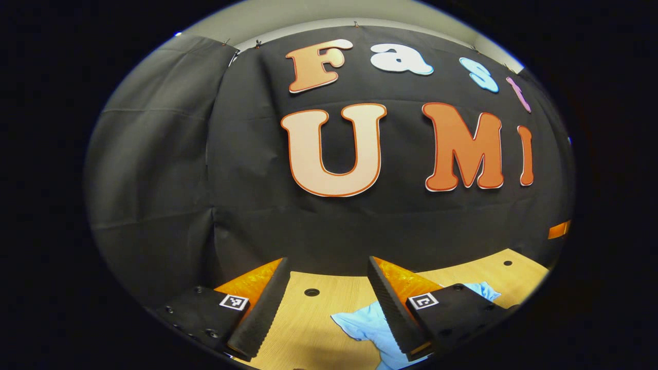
For the log: distance between the spot at 279,210 and the black booth wall located at 334,225? 0.217m
Let me know the depth of the black booth wall located at 334,225. 0.556m
How far into the scene is the spot at 275,101, counting from the camera? 0.572m
Estimate the distance that separates the spot at 459,206 and the spot at 349,302. 0.520m
Checking: how far is the spot at 428,230 from the spot at 275,101? 0.811m
